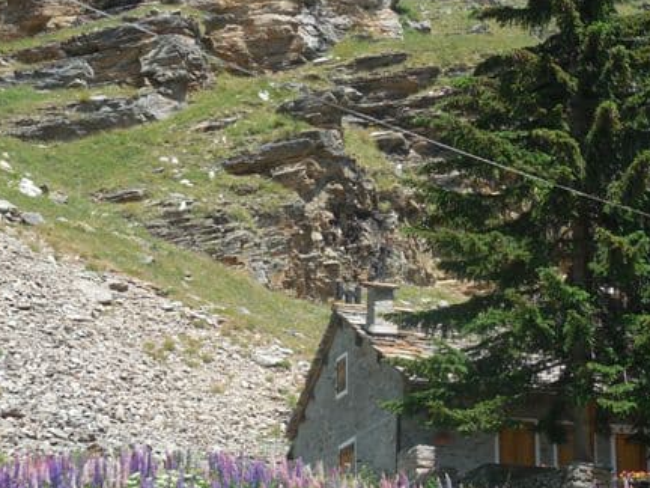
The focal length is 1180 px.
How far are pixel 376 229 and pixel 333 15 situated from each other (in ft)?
70.2

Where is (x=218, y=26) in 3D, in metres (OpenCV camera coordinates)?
(-5.09, -10.43, 56.72)

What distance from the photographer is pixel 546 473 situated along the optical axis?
16.6 metres

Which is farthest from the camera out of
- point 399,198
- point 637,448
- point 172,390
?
point 399,198

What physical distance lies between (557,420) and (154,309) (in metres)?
15.3

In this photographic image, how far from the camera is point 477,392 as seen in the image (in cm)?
1767

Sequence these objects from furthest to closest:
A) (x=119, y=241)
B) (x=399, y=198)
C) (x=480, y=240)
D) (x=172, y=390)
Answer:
(x=399, y=198)
(x=119, y=241)
(x=172, y=390)
(x=480, y=240)

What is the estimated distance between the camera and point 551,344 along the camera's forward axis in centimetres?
1731

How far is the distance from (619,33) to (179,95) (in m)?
35.2

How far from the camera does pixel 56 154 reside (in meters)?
47.3

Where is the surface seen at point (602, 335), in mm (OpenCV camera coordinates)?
(4153, 1362, 17566)

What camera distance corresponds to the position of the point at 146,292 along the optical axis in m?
32.0

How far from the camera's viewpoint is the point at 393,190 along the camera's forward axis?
48.3 metres

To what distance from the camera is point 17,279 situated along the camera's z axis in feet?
96.8

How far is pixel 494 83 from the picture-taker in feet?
63.2

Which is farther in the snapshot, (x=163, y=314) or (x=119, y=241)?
(x=119, y=241)

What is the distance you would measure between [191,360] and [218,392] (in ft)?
5.29

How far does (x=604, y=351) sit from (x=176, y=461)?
648cm

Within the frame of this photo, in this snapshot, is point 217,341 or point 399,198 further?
point 399,198

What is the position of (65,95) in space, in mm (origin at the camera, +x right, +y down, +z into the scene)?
(-11374, -6495, 51926)

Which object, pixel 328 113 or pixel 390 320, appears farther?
pixel 328 113

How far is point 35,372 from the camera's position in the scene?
81.5 ft

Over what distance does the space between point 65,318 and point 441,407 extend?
45.7ft
